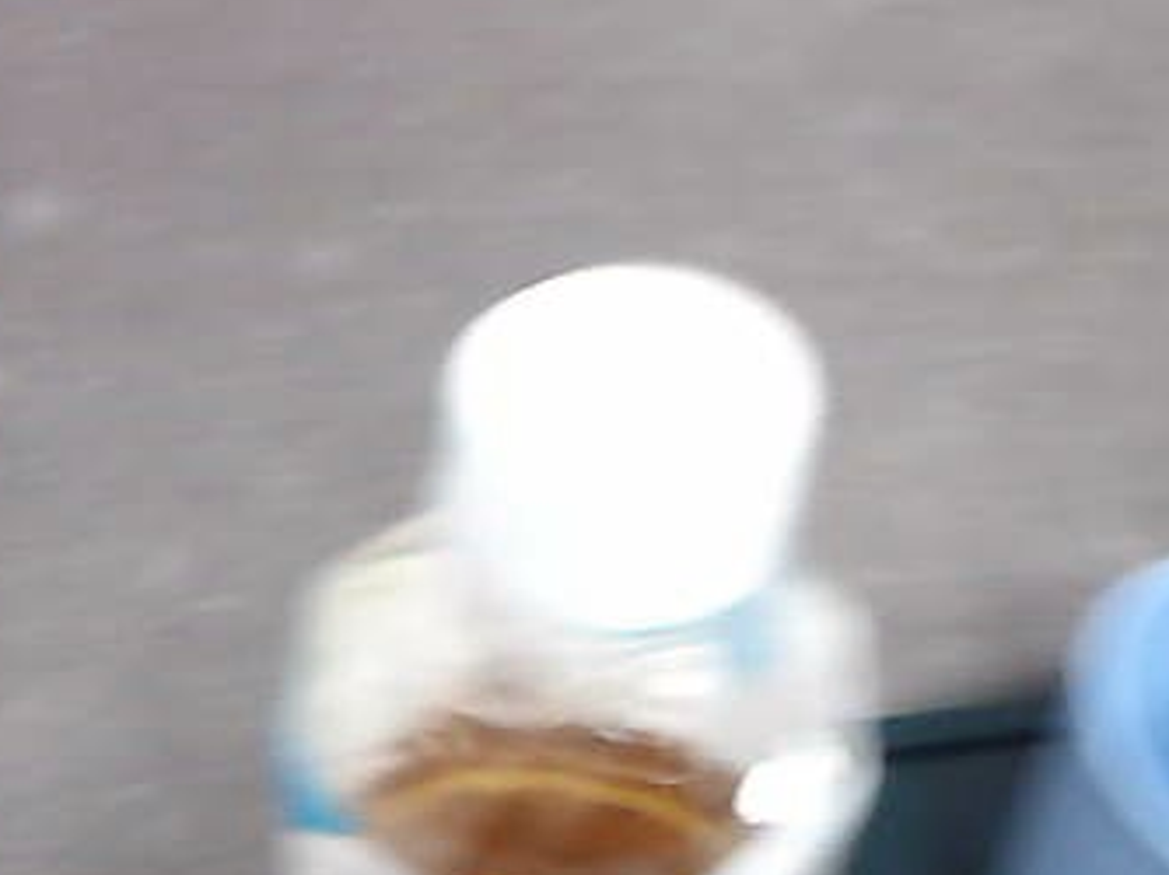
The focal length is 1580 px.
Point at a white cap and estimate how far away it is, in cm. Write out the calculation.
Location: (635, 407)
Edge pixels: (623, 629), (636, 265)
Span in the image = √((636 − 623)² + (629 − 265)²) = 364 px
Actual span ≈ 3.3 cm
Depth = focal length × actual span / span in the image = 1580 × 3.3 / 364 = 14.3 cm
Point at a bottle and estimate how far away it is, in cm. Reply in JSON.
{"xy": [579, 757], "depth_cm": 15.8}
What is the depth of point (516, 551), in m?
0.142
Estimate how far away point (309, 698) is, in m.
0.165
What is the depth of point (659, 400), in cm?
13.9
